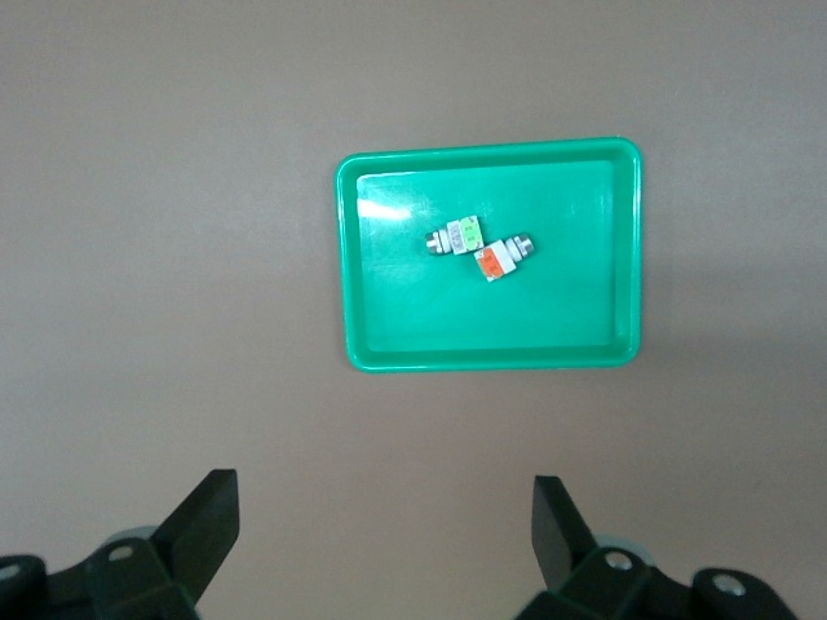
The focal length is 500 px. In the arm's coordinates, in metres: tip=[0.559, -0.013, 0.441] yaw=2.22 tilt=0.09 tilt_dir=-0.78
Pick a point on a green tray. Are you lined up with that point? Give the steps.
Green tray: pixel (349, 257)
Going straight down, the gripper lands at: (441, 329)
Offset right in the image: about -0.104 m
Offset up in the image: about 0.089 m
Image right, in the arm's axes = (cos(yaw), sin(yaw)) = (cos(2.22), sin(2.22)) = (-0.605, 0.797)
Image up, in the arm's axes = (-sin(yaw), cos(yaw)) = (-0.797, -0.605)
Move = offset right * image right + offset up * image up = -0.104 * (-0.605, 0.797) + 0.089 * (-0.797, -0.605) = (-0.008, -0.137) m
New position = tip + move = (0.559, -0.013) + (-0.008, -0.137) = (0.551, -0.150) m
Distance to move = sqrt((-0.008)^2 + (-0.137)^2) = 0.137 m
Lined up (within 0.02 m)? 0.137 >= 0.02, so no
